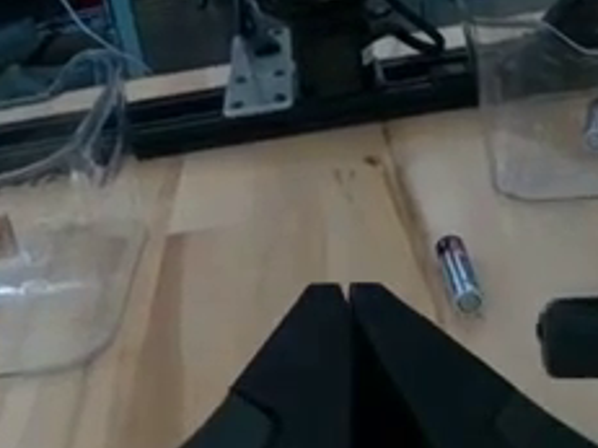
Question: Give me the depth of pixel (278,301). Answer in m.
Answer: 0.42 metres

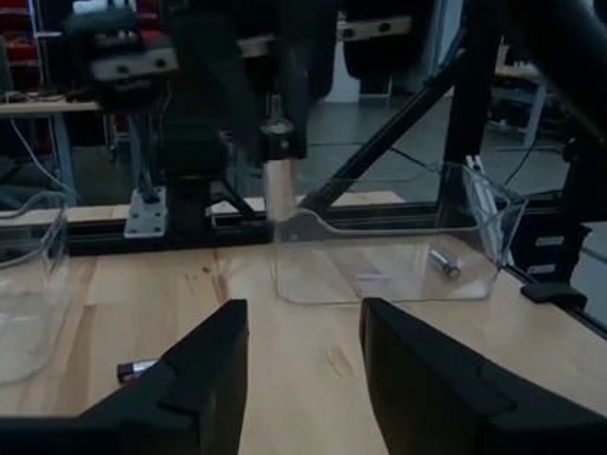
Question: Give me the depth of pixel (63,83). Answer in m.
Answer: 2.92 metres

